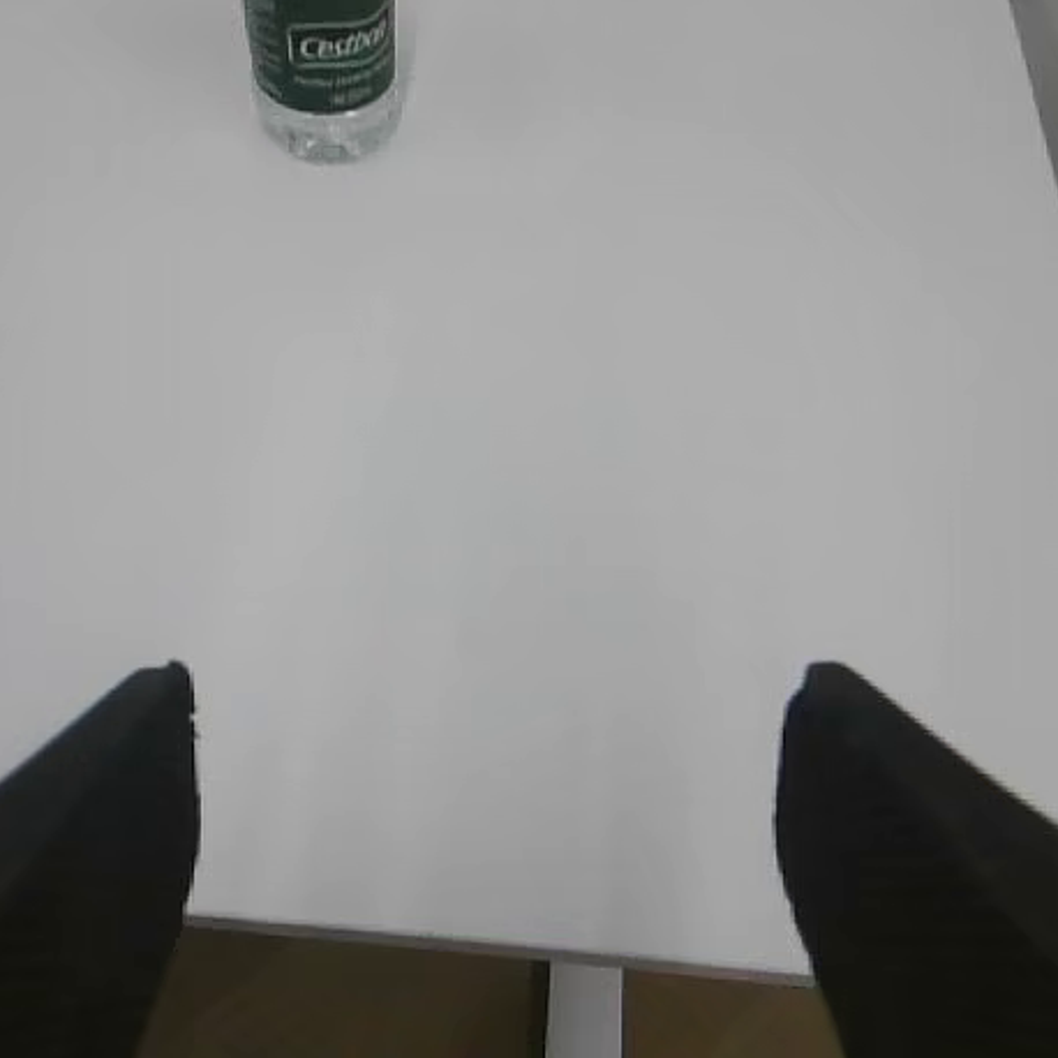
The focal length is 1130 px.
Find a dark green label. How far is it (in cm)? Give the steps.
Pixel: (322, 45)
Endpoints: (250, 36), (393, 36)
Size in pixels = 393 - 250 = 143 px
Actual size ≈ 5.3 cm
Distance = focal length × actual size / size in pixels = 1130 × 5.3 / 143 = 41.9 cm
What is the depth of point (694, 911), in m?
0.321
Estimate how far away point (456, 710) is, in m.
0.348
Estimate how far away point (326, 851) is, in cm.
32.3
